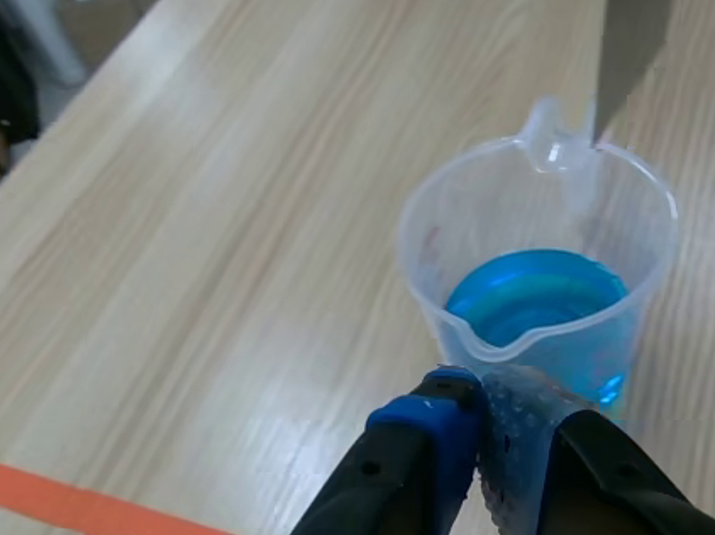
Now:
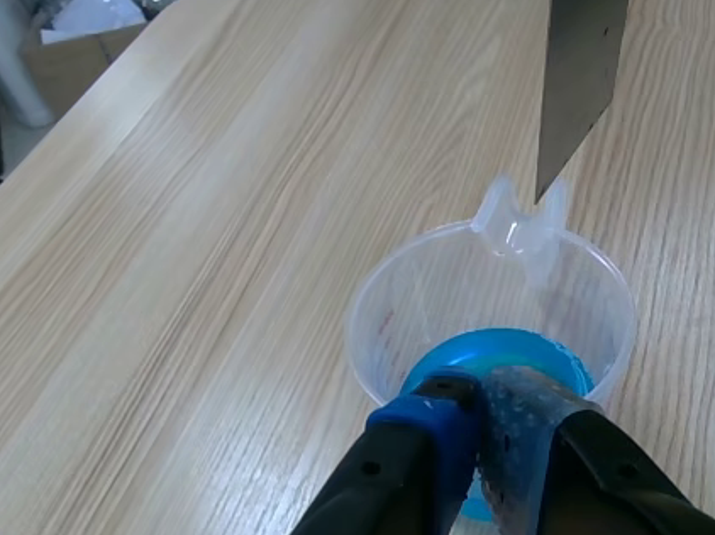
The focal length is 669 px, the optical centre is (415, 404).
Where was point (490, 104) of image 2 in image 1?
[531, 36]
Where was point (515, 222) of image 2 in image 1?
[558, 143]
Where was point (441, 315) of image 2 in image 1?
[484, 233]
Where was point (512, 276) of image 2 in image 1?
[555, 193]
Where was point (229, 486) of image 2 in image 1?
[277, 404]
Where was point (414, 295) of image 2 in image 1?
[458, 211]
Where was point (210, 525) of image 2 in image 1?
[260, 439]
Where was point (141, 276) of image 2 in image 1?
[188, 210]
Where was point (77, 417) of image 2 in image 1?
[130, 342]
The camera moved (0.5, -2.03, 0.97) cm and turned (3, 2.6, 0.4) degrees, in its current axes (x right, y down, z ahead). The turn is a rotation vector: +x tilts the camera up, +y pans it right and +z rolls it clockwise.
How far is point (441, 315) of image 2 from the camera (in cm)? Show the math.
Same point in image 1: (484, 233)
Lens distortion: small
Corrected for the turn = (484, 233) rotated by (-3, -2.6, -0.4) degrees = (452, 270)
Parallax in y = 270 - 315 = -45 px
Pixels from centre = 270 - 404 = -134 px
Depth = (focal length * move down - pixels from centre * move ahead) / parallax = (669 * (-2.03) - (-134) * 0.97) / (-45) = (-1358.07 - (-129.98)) / (-45) = -1228.09 / (-45) = 27.3 cm
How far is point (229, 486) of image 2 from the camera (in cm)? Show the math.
Same point in image 1: (277, 404)
Lens distortion: small
Corrected for the turn = (277, 404) rotated by (-3, -2.6, -0.4) degrees = (245, 440)
Parallax in y = 440 - 486 = -46 px
Pixels from centre = 440 - 404 = 36 px
Depth = (focal length * move down - pixels from centre * move ahead) / parallax = (669 * (-2.03) - 36 * 0.97) / (-46) = (-1358.07 - 34.92) / (-46) = -1392.99 / (-46) = 30.3 cm
